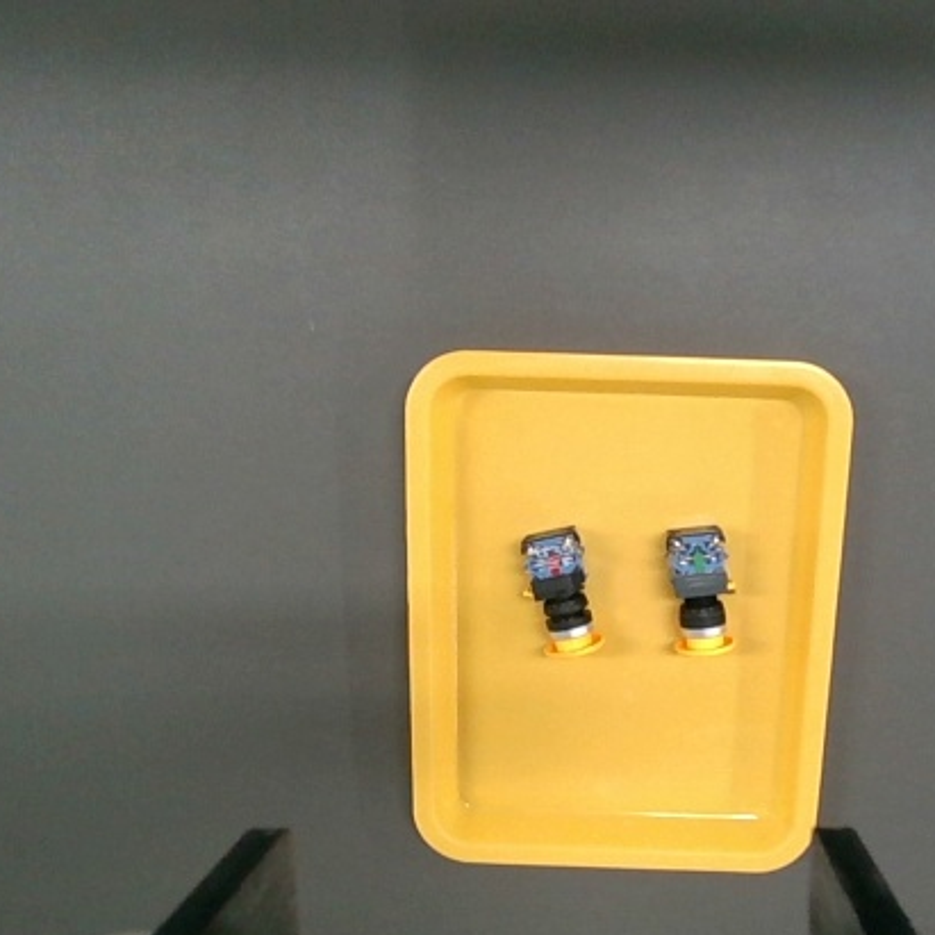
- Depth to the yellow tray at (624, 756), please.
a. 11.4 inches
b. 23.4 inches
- b
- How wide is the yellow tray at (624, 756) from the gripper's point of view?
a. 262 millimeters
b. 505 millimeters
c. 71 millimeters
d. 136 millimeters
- a
